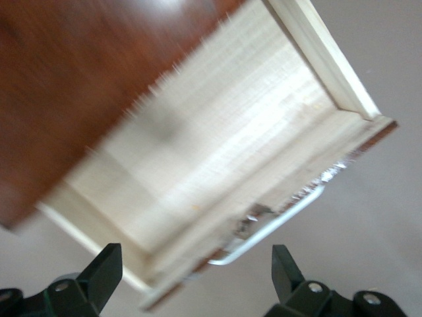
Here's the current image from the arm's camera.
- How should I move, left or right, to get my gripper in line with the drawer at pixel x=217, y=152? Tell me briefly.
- The answer is right.
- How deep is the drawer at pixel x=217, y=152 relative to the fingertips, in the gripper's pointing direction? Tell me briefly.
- About 162 mm along the axis.
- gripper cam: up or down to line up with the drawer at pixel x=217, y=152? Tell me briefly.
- Up, as the camera sees it.
